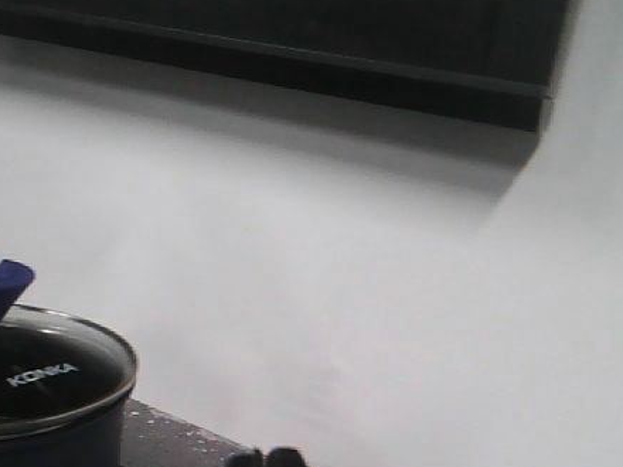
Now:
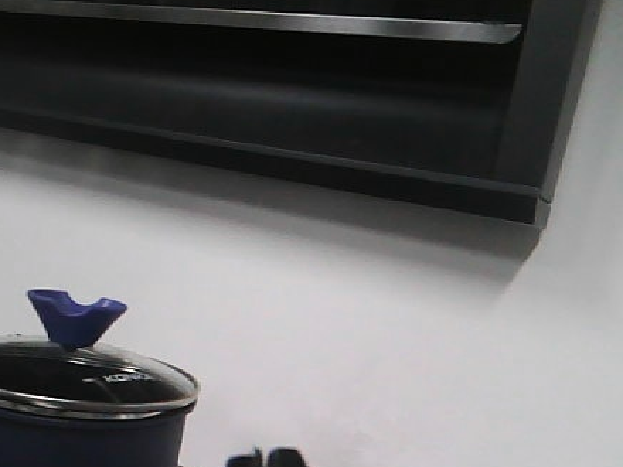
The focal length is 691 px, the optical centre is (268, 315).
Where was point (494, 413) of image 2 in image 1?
[480, 346]
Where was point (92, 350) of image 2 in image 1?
[1, 328]
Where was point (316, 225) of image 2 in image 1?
[272, 130]
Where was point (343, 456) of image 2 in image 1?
[313, 392]
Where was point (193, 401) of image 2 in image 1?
[130, 385]
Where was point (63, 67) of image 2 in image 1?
out of view
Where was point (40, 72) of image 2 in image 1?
out of view
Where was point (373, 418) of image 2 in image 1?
[344, 351]
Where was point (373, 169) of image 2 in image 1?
[338, 66]
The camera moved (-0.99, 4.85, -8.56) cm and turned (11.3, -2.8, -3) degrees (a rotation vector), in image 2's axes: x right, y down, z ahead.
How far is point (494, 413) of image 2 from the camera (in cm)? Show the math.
Match in image 1: (480, 346)
Lens distortion: small
Corrected for the turn = (480, 346) rotated by (-11.3, 2.8, 3) degrees = (519, 500)
Parallax in y = 500 − 413 = 87 px
Pixels from centre = 500 − 315 = 185 px
Depth = (focal length × move down − pixels from centre × move ahead) ÷ parallax = (691 × 4.85 − 185 × (-8.56)) ÷ 87 = (3351.35 − (-1583.6)) ÷ 87 = 4934.95 ÷ 87 = 56.7 cm
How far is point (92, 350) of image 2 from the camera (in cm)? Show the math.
Match in image 1: (1, 328)
Lens distortion: small
Corrected for the turn = (1, 328) rotated by (-11.3, 2.8, 3) degrees = (30, 452)
Parallax in y = 452 − 350 = 102 px
Pixels from centre = 452 − 315 = 137 px
Depth = (focal length × move down − pixels from centre × move ahead) ÷ parallax = (691 × 4.85 − 137 × (-8.56)) ÷ 102 = (3351.35 − (-1172.72)) ÷ 102 = 4524.07 ÷ 102 = 44.4 cm
